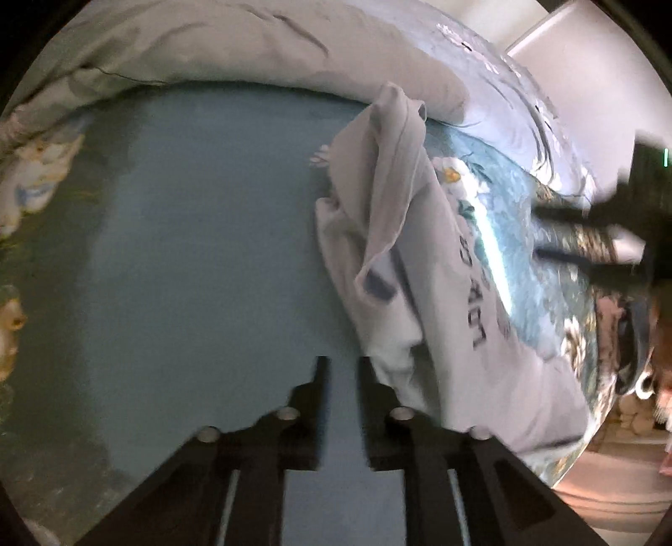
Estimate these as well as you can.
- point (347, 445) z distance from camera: 16 cm
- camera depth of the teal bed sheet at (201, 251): 16 cm
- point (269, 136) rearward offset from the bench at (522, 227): Not visible
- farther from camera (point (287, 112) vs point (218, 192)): Point (287, 112)
